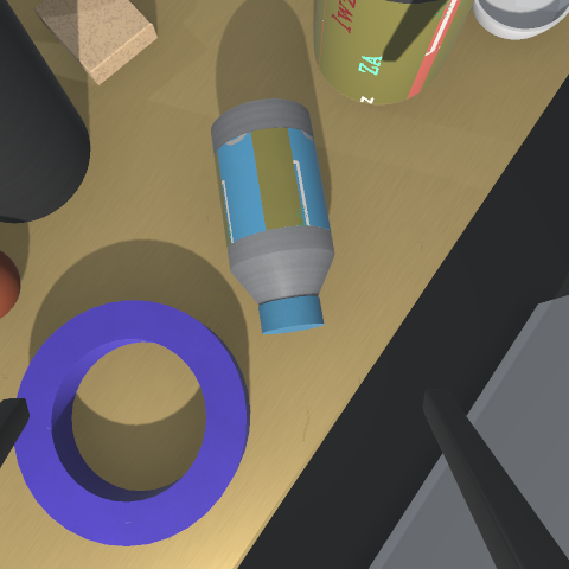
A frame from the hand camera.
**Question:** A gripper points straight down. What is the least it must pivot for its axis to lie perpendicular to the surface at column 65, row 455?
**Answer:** 90°

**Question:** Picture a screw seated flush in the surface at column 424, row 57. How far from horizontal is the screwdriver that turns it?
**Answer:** 0°

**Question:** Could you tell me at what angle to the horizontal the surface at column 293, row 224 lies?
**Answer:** 16°

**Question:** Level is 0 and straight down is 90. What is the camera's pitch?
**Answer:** 80°

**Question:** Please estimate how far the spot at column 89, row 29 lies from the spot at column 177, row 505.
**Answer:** 26 cm

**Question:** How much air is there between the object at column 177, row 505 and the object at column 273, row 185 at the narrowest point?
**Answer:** 2 cm

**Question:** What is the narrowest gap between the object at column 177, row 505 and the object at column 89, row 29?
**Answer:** 14 cm

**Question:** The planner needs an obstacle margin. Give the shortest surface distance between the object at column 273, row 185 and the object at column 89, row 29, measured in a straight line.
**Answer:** 8 cm

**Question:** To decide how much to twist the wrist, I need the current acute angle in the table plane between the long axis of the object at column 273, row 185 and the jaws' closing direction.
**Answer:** 83°

